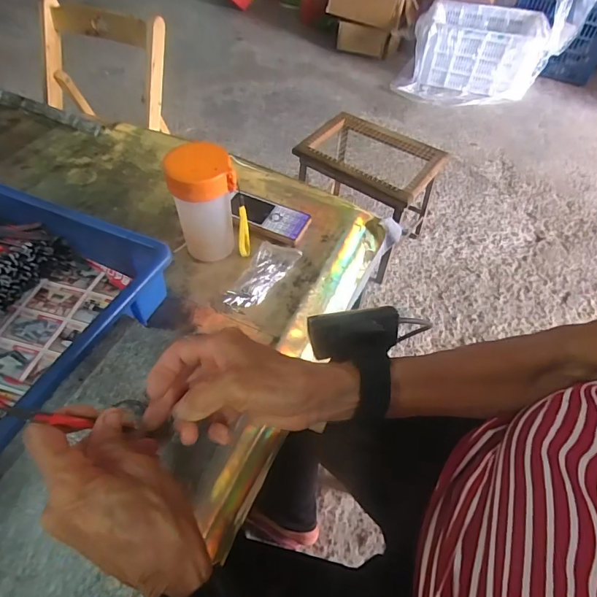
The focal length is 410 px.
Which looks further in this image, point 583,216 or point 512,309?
point 583,216

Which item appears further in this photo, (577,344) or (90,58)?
(90,58)

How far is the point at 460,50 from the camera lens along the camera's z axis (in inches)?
71.18

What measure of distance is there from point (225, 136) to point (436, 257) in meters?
0.960

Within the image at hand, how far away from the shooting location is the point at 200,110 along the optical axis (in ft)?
5.983

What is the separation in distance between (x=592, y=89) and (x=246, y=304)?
237.6 cm

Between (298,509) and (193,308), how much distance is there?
0.427 m

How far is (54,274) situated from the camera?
0.492 meters

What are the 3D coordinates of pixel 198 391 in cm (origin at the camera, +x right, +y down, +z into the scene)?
(-6.4, 6.0, 26.6)

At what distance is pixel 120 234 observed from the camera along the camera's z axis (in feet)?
1.467

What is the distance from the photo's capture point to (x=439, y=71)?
1906mm

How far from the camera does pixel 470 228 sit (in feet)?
4.540

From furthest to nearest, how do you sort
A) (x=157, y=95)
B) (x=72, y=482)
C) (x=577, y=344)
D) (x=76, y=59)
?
(x=76, y=59) → (x=157, y=95) → (x=577, y=344) → (x=72, y=482)

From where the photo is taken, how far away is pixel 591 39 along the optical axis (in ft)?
6.142

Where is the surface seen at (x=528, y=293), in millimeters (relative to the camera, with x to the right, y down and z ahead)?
(674, -16, 1210)

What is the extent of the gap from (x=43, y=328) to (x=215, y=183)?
9.63 inches

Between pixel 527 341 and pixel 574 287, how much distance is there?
111.3 centimetres

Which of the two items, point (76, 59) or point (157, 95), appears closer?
point (157, 95)

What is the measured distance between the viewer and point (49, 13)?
1000 mm

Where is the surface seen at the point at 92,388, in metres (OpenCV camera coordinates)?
(-0.178, 0.078, 0.355)

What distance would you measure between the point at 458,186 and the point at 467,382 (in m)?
1.398

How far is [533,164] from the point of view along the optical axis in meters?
1.623

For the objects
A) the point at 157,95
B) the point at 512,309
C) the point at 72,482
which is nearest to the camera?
the point at 72,482
